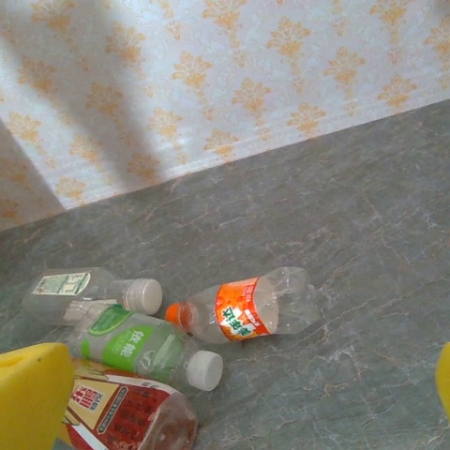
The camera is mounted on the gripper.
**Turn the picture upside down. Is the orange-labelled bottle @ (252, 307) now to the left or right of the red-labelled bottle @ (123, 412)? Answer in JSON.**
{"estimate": "left"}

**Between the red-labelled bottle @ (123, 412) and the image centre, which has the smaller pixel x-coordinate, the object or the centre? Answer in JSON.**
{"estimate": "the object"}

